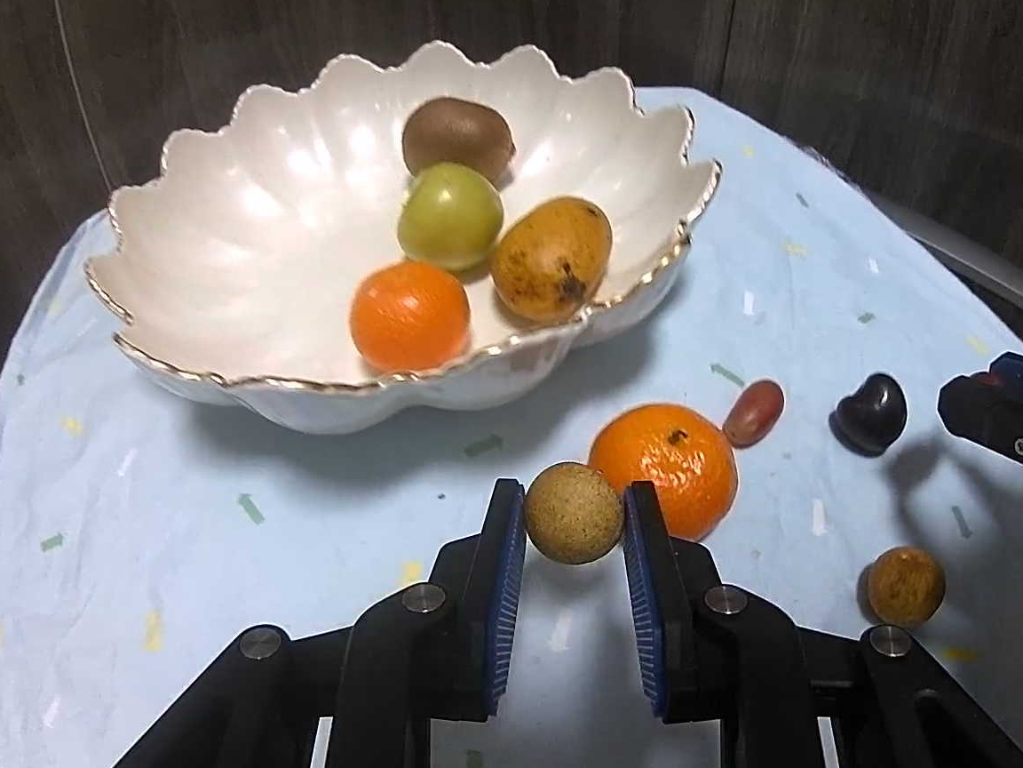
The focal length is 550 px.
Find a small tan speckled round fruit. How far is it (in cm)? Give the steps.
Location: (574, 512)
Edges: (574, 462), (574, 565)
Size in the image = 565 - 462 = 103 px
Physical size ≈ 2.2 cm
Depth = focal length × physical size / size in the image = 550 × 2.2 / 103 = 11.7 cm
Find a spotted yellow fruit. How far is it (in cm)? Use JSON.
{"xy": [551, 260], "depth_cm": 20.0}
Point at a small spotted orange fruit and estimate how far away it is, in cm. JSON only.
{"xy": [906, 585], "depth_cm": 13.4}
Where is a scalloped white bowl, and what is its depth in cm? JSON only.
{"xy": [241, 214], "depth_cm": 25.4}
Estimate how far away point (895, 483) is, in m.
0.181
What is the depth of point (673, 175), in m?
0.236
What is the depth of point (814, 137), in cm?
44.2
